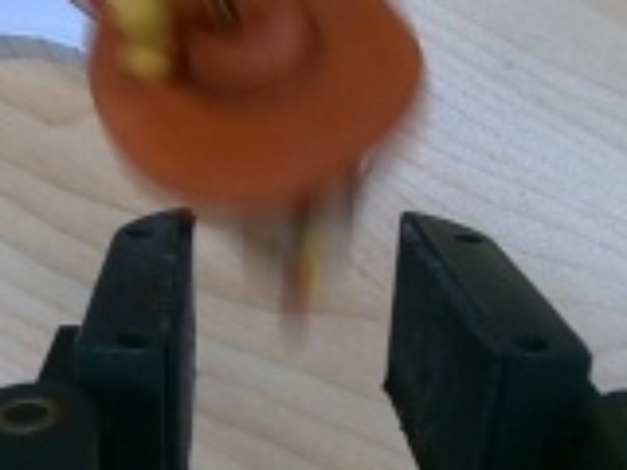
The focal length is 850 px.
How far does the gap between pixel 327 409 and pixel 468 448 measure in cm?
14.1

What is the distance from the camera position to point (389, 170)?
23.3 centimetres

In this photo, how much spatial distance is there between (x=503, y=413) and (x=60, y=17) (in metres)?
0.18

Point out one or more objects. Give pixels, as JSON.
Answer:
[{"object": "orange keychain disc", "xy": [260, 80]}]

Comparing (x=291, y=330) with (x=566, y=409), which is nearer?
(x=566, y=409)

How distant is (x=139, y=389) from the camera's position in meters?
0.08

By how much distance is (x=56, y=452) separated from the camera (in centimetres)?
6.6

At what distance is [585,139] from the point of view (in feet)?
0.78

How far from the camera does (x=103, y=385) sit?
0.08 m

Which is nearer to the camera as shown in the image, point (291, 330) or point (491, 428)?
point (491, 428)

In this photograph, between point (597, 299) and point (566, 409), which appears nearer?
point (566, 409)

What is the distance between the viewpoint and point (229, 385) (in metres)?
0.22

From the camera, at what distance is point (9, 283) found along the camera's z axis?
0.22 m

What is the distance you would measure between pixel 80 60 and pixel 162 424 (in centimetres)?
16.9

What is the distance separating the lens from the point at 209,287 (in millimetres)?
226

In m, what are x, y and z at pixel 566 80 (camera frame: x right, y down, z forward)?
(0.067, -0.042, 0.239)

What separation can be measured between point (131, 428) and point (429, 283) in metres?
0.04

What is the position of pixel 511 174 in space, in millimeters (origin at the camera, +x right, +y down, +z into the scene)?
(52, -16, 234)
